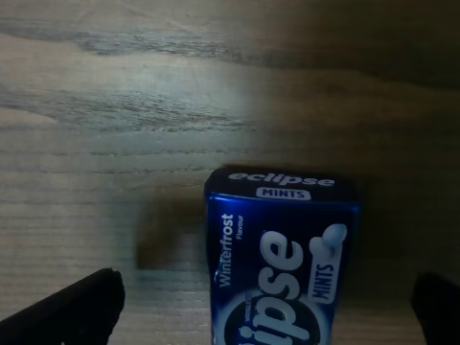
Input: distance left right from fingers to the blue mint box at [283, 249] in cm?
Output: Right: 0.3 centimetres.
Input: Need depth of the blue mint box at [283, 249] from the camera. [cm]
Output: Approximately 7.6 centimetres.
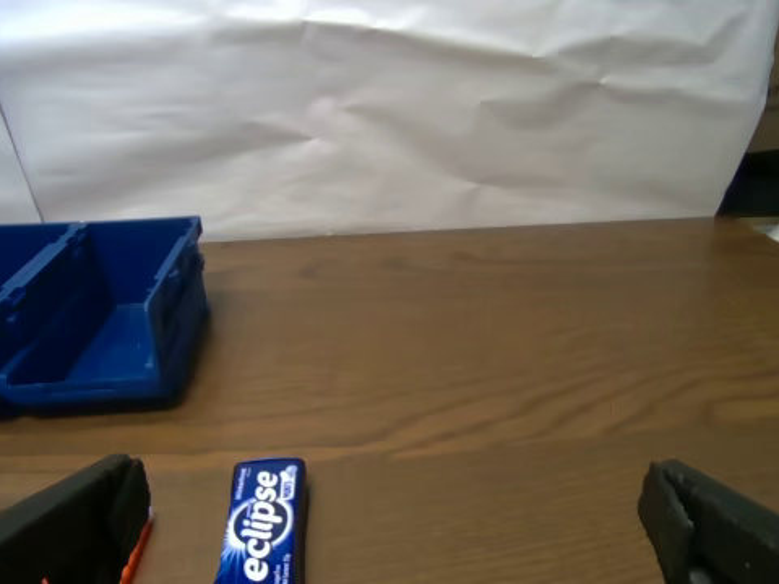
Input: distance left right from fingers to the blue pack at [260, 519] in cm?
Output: Left: 7.1 centimetres.
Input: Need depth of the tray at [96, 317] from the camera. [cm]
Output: Approximately 44.5 centimetres.
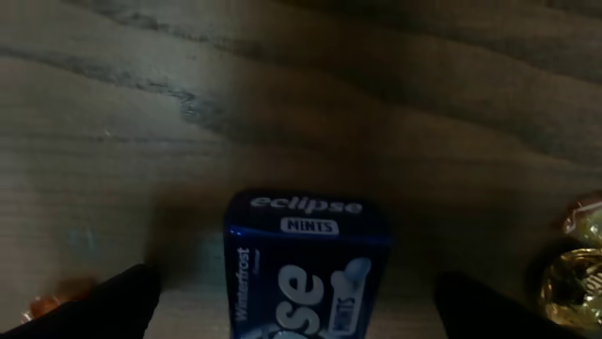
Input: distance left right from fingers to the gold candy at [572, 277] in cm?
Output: Right: 8.1 centimetres.
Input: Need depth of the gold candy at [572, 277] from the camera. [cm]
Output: Approximately 9.1 centimetres.
